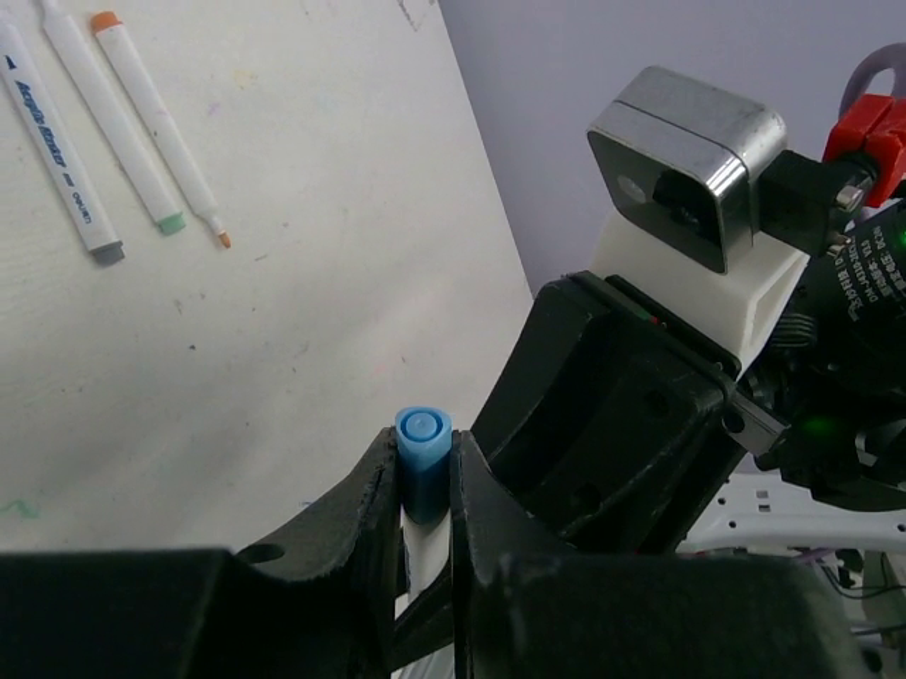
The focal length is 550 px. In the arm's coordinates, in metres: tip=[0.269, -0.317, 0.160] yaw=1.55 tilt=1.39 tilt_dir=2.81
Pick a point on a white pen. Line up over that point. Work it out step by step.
White pen: pixel (43, 109)
Going straight down, the gripper lands at: (114, 474)
Error right in the image ≈ -0.062 m
Error up in the image ≈ 0.133 m
Image right, in the arm's axes = (cos(yaw), sin(yaw)) = (cos(1.55), sin(1.55)) = (0.021, 1.000)
Image up, in the arm's axes = (-sin(yaw), cos(yaw)) = (-1.000, 0.021)
Move = error right × image right + error up × image up = -0.062 × (0.021, 1.000) + 0.133 × (-1.000, 0.021) = (-0.134, -0.059) m
Target = tip + move = (0.269, -0.317) + (-0.134, -0.059) = (0.135, -0.376) m
Length of the move = √((-0.134)² + (-0.059)²) = 0.146 m
Lined up before moving (within 0.02 m)? 0.146 ≥ 0.02, so no
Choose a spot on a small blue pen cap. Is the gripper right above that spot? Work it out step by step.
Small blue pen cap: pixel (422, 427)
Going straight down, the gripper lands at: (114, 474)
Error right in the image ≈ -0.023 m (as if seen from straight overhead; perspective puts the point's pixel right of the landing spot)
Error up in the image ≈ -0.003 m
Image right, in the arm's axes = (cos(yaw), sin(yaw)) = (cos(1.55), sin(1.55)) = (0.021, 1.000)
Image up, in the arm's axes = (-sin(yaw), cos(yaw)) = (-1.000, 0.021)
Move = error right × image right + error up × image up = -0.023 × (0.021, 1.000) + (-0.003) × (-1.000, 0.021) = (0.003, -0.023) m
Target = tip + move = (0.269, -0.317) + (0.003, -0.023) = (0.272, -0.340) m
Length of the move = √(0.003² + (-0.023)²) = 0.023 m
Lined up (within 0.02 m)? 0.023 ≥ 0.02, so no
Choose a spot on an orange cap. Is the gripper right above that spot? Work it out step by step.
Orange cap: pixel (102, 24)
Going straight down, the gripper lands at: (114, 474)
Error right in the image ≈ -0.052 m
Error up in the image ≈ 0.191 m
Image right, in the arm's axes = (cos(yaw), sin(yaw)) = (cos(1.55), sin(1.55)) = (0.021, 1.000)
Image up, in the arm's axes = (-sin(yaw), cos(yaw)) = (-1.000, 0.021)
Move = error right × image right + error up × image up = -0.052 × (0.021, 1.000) + 0.191 × (-1.000, 0.021) = (-0.192, -0.048) m
Target = tip + move = (0.269, -0.317) + (-0.192, -0.048) = (0.077, -0.365) m
Length of the move = √((-0.192)² + (-0.048)²) = 0.198 m
Lined up (within 0.02 m)? 0.198 ≥ 0.02, so no
